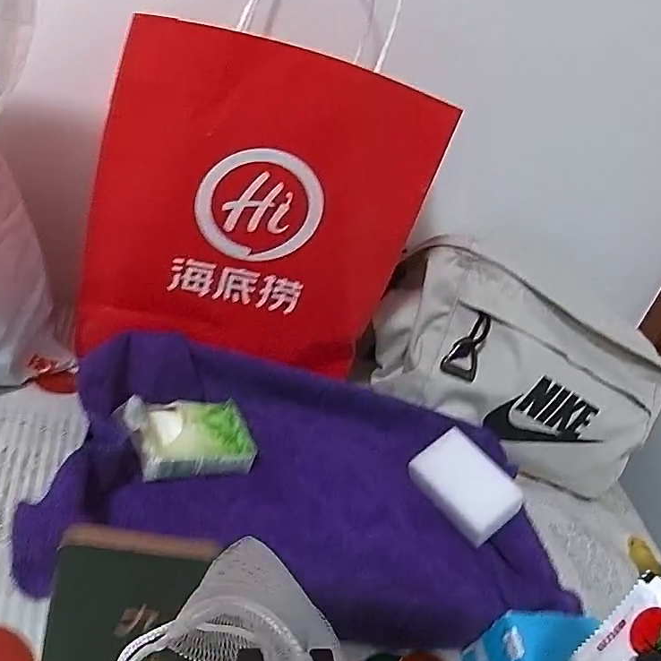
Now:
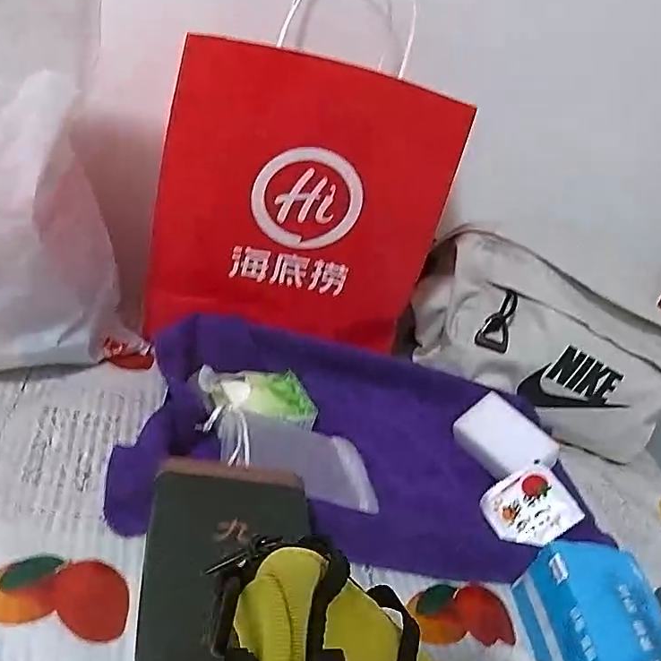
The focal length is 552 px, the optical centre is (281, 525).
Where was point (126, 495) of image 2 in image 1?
[33, 556]
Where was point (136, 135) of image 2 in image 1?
[72, 128]
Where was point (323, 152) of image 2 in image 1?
[281, 154]
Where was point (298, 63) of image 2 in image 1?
[260, 51]
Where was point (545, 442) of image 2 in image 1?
[510, 489]
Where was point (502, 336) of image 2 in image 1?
[470, 363]
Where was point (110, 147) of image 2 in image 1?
[43, 140]
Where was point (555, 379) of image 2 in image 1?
[526, 411]
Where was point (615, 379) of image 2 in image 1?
[590, 413]
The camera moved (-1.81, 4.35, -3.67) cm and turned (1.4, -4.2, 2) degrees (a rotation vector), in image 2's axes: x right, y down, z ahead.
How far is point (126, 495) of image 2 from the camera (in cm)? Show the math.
Match in image 1: (33, 556)
Lens distortion: too large to triangulate
Depth ≈ 29.8 cm
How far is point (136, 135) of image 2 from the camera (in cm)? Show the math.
Match in image 1: (72, 128)
Lens distortion: too large to triangulate
Depth ≈ 39.6 cm
